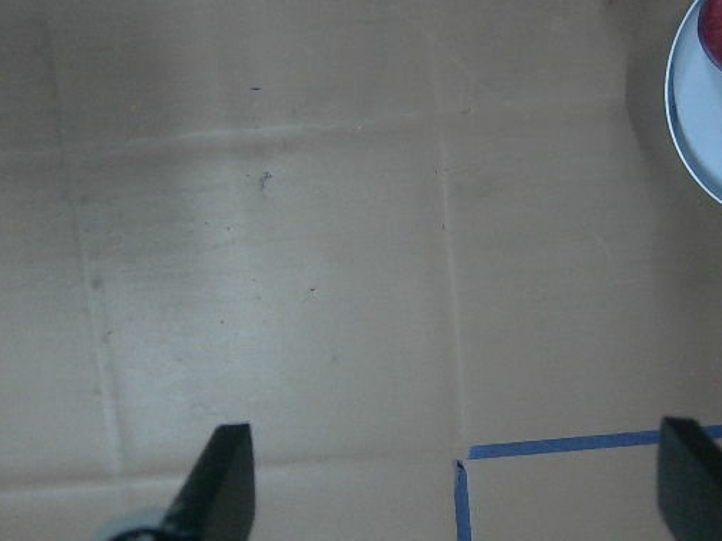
Check the distance from my fingertips to the plate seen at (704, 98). Report lengths in inches. Tell me briefly. -> Close to 14.0 in.
